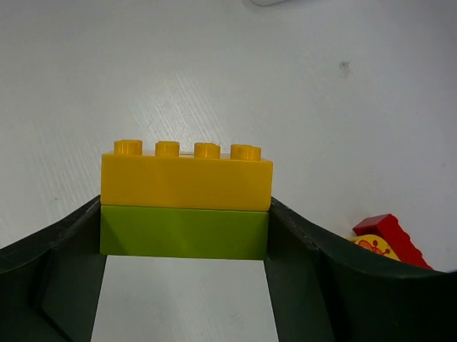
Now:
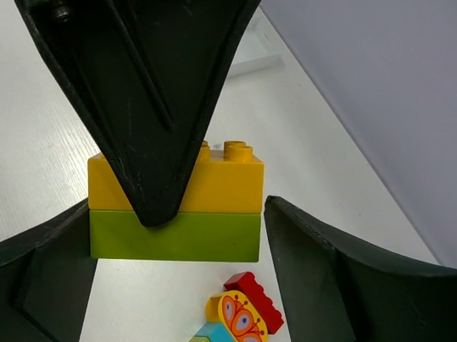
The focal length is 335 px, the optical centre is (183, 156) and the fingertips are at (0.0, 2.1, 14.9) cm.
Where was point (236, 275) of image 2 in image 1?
[370, 218]
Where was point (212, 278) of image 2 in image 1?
[338, 219]
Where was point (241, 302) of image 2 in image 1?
[381, 250]
